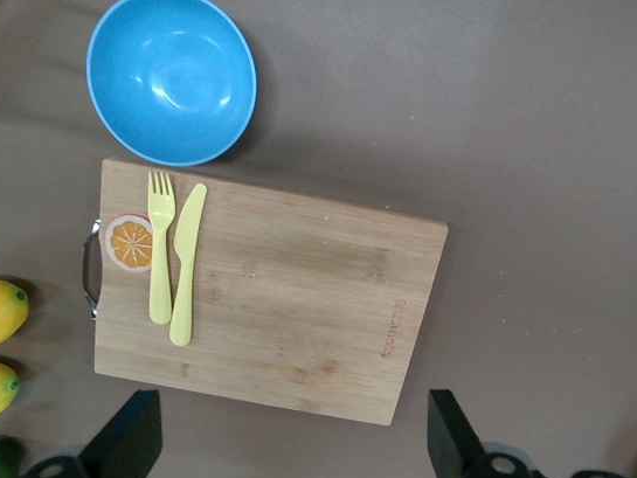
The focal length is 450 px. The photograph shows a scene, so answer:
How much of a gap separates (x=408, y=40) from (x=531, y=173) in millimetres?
168

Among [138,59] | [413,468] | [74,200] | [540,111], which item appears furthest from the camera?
[413,468]

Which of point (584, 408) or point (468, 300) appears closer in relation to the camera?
point (468, 300)

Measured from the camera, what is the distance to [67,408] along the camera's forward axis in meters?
0.527

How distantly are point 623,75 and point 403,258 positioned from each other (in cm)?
25.3

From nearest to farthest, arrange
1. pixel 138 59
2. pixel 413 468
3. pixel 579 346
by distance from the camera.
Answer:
pixel 138 59
pixel 579 346
pixel 413 468

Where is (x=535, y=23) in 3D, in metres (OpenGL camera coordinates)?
(0.186, 0.184, -0.378)

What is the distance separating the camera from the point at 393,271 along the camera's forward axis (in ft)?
1.448

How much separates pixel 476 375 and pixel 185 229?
0.344 metres

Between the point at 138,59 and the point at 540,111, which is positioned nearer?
the point at 138,59

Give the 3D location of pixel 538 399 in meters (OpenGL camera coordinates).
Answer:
(0.244, -0.177, -0.500)

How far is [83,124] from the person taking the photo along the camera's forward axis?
42.1 cm

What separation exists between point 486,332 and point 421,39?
0.983ft

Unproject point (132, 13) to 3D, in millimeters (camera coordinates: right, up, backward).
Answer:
(-146, 177, -350)

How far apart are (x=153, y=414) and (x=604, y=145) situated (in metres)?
0.436

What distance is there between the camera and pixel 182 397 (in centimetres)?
51.6

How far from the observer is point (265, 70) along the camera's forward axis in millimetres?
399

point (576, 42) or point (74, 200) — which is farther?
point (74, 200)

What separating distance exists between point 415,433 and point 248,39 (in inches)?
17.79

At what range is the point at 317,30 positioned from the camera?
0.387m

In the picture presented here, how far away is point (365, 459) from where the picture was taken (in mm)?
535

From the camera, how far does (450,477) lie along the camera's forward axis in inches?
4.83

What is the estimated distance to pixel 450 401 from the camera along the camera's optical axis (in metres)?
0.138
